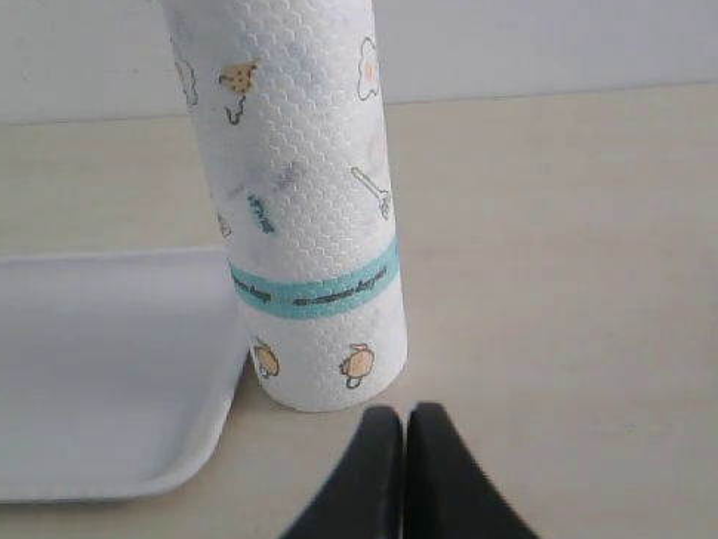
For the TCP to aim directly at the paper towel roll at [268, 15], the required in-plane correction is 1.8 inches to the left and 2.5 inches up.
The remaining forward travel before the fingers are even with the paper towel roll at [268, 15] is 6.7 inches.
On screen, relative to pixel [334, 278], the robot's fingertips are lower.
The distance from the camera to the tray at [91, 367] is 16.0 inches.
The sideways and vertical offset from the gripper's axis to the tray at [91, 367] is 6.8 inches to the left and 4.9 inches down.
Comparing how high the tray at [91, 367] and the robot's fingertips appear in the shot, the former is higher.
